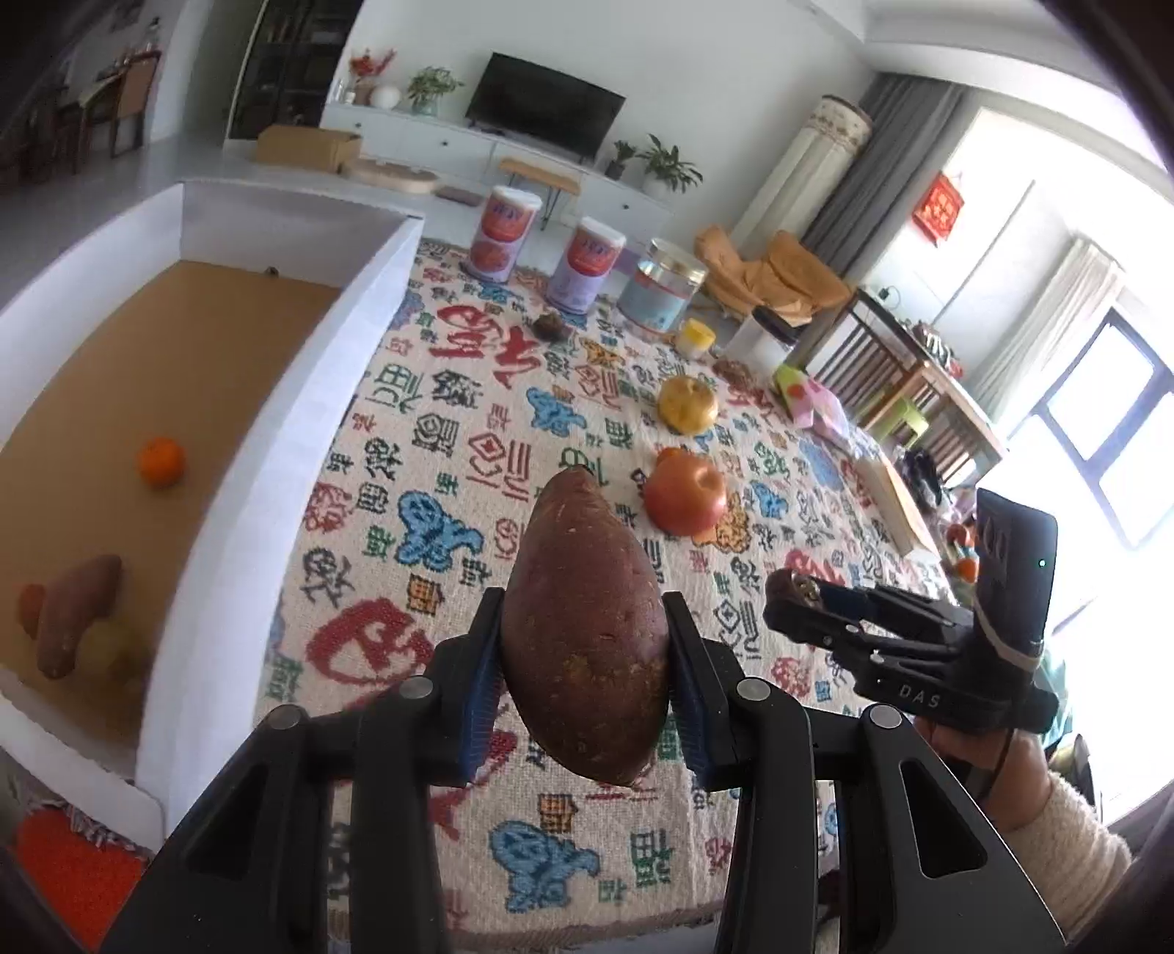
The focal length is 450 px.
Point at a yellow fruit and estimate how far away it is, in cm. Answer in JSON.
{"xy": [687, 405], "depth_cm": 45.6}
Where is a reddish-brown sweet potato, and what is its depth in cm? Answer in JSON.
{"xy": [585, 627], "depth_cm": 9.0}
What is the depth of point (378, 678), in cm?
21.0
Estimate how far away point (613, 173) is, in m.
2.343
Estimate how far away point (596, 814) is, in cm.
20.8
